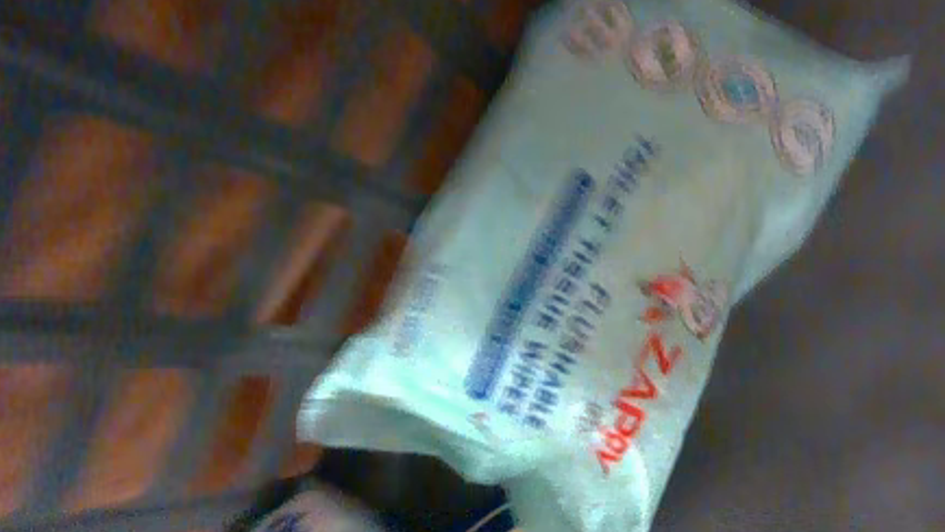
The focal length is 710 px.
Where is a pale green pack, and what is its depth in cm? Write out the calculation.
Pixel: (636, 190)
Edge pixels: (470, 478), (745, 7)
Size in the image = √((745 - 470)² + (478 - 7)²) = 545 px
True size ≈ 10.7 cm
Distance from the camera = focal length × true size / size in the image = 710 × 10.7 / 545 = 13.9 cm
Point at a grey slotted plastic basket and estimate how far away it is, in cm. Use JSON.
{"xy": [7, 25], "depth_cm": 7.9}
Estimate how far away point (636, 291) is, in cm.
13.0
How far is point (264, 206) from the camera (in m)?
0.121
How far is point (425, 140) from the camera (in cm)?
15.0
